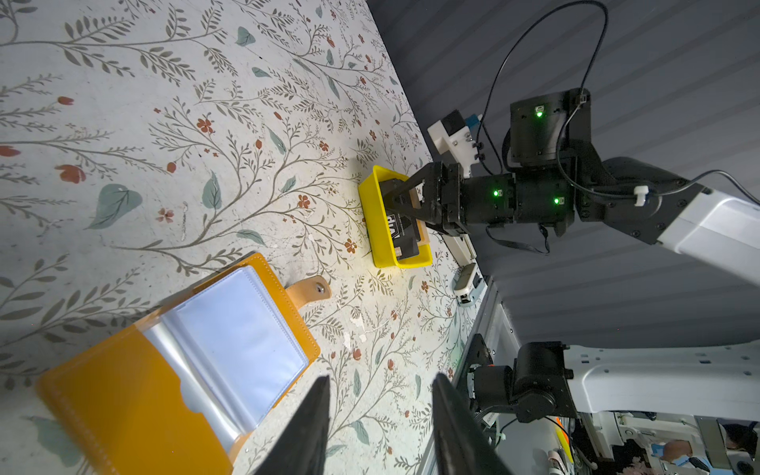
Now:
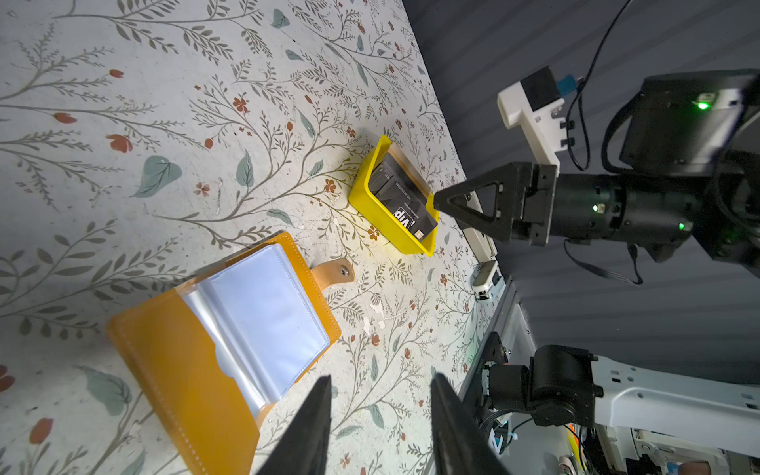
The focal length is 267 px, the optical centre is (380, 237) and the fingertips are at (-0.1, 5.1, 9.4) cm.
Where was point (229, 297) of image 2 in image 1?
[196, 326]
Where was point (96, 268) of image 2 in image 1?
[46, 309]
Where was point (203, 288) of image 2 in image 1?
[168, 319]
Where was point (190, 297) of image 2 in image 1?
[152, 331]
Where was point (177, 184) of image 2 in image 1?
[137, 212]
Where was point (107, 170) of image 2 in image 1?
[57, 203]
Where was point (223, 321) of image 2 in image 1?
[191, 352]
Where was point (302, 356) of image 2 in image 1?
[279, 379]
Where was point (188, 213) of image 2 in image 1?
[150, 241]
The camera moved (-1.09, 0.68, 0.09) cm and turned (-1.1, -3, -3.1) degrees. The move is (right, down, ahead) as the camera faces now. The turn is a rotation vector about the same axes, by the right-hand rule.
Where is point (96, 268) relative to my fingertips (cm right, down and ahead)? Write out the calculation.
Match in image 1: (46, 309)
Lens distortion: small
Without the rotation = (46, 309) rotated by (1.1, 3, 3.1) degrees = (78, 283)
Disparity in x = 78 - 96 = -18 px
Pixels from centre = 78 - 380 = -302 px
Depth = (focal length · move right - pixels from centre · move ahead) / disparity = (267 · (-1.09) - (-302) · 0.09) / (-18) = (-291.03 - (-27.18)) / (-18) = -263.85 / (-18) = 14.7 cm
Right of the camera = (x - centre x) · depth / focal length = (96 - 380) · 14.7 / 267 = -15.6 cm
Down from the camera = (y - centre y) · depth / focal length = (268 - 237) · 14.7 / 267 = 1.7 cm
From the fingertips = (right, down, depth) - fingertips = (-15.6, 1.7, 14.7) - (-0.1, 5.1, 9.4) = (-15.5, -3.4, 5.3) cm
If I closed now, would that point be between the fingertips? no
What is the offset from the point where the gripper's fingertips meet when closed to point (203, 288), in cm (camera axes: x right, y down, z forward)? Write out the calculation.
Match in image 1: (168, 319)
Lens distortion: small
Without the rotation = (168, 319) rotated by (1.1, 3, 3.1) degrees = (187, 300)
Disparity in x = 187 - 203 = -16 px
Pixels from centre = 187 - 380 = -193 px
Depth = (focal length · move right - pixels from centre · move ahead) / disparity = (267 · (-1.09) - (-193) · 0.09) / (-16) = (-291.03 - (-17.37)) / (-16) = -273.66 / (-16) = 17.1 cm
Right of the camera ≈ -11.3 cm
Down from the camera ≈ 3.0 cm
From the fingertips = (right, down, depth) - fingertips = (-11.3, 3.0, 17.1) - (-0.1, 5.1, 9.4) = (-11.2, -2.1, 7.7) cm
If I closed now, would that point be between the fingertips? no
